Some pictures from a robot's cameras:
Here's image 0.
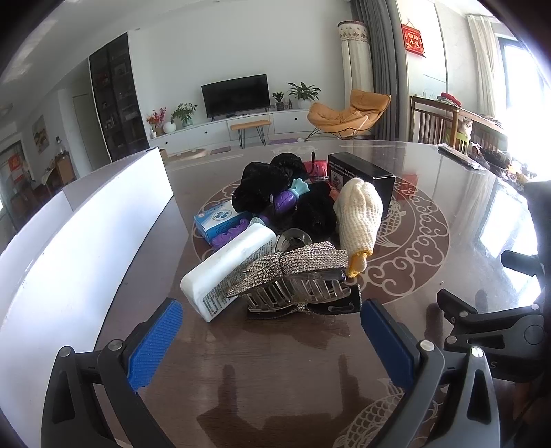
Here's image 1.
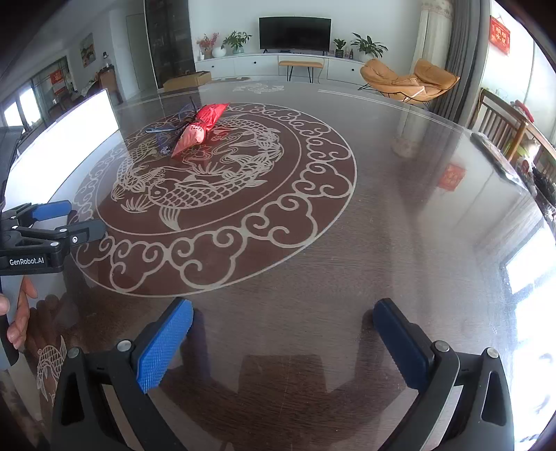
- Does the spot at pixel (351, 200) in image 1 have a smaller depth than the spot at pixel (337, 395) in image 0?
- no
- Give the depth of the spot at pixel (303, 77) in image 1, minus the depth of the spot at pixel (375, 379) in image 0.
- 1.919 metres
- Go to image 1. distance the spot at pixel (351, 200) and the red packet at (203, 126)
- 0.177 metres
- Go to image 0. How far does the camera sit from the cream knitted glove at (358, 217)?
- 0.169 metres
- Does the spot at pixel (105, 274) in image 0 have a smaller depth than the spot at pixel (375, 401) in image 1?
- no
